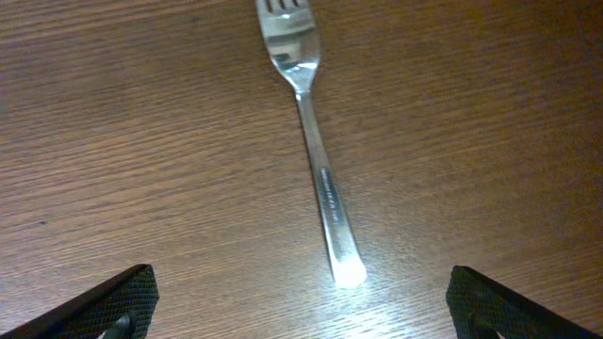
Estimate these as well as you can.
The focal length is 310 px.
**Question:** distance camera the shiny utensil handle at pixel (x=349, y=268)
1: 5.2 cm
2: 34.2 cm
3: 18.3 cm
4: 9.8 cm
**Answer:** 3

**Question:** is the gripper right of the shiny utensil handle
1: No
2: Yes
**Answer:** 1

**Question:** Is the fork positioned less than 5.8 cm from the arm's fingertips?
1: No
2: Yes
**Answer:** 1

